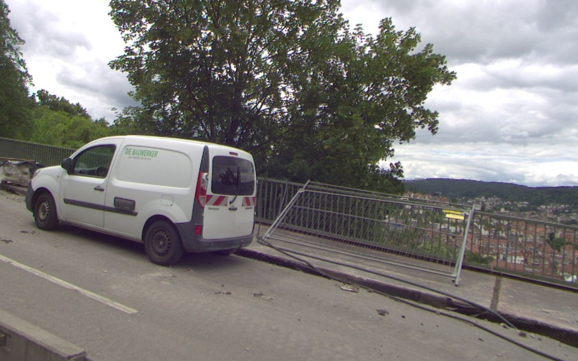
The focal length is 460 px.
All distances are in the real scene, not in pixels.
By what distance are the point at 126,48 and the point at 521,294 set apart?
10984mm

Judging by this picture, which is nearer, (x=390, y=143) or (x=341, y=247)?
(x=341, y=247)

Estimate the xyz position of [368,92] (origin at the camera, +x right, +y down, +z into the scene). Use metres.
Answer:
(2.13, -2.32, 12.80)

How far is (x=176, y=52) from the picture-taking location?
42.9 feet

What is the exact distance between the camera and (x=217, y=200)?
644 cm

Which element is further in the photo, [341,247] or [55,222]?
[341,247]

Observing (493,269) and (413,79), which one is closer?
(493,269)

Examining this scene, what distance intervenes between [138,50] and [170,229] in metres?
8.52

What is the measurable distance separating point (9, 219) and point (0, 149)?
11289mm

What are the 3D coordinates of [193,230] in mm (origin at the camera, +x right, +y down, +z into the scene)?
(-1313, 659, 6213)

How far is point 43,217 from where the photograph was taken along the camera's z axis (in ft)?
24.6

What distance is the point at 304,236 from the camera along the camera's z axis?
10.3 m

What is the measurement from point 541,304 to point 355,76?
7849 millimetres

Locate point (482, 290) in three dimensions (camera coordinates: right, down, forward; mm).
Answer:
(2928, 1611, 7504)

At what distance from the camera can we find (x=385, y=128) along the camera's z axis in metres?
14.6

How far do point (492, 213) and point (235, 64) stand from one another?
8.25 meters

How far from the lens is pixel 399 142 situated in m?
14.2

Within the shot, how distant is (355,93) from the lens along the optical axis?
13.9 meters

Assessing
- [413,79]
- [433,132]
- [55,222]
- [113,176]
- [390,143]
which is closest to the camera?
[113,176]

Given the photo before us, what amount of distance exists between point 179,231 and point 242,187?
1.21m

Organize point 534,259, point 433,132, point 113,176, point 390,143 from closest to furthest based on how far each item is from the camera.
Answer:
1. point 113,176
2. point 534,259
3. point 433,132
4. point 390,143

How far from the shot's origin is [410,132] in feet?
42.3

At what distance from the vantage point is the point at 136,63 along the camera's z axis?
1349 cm
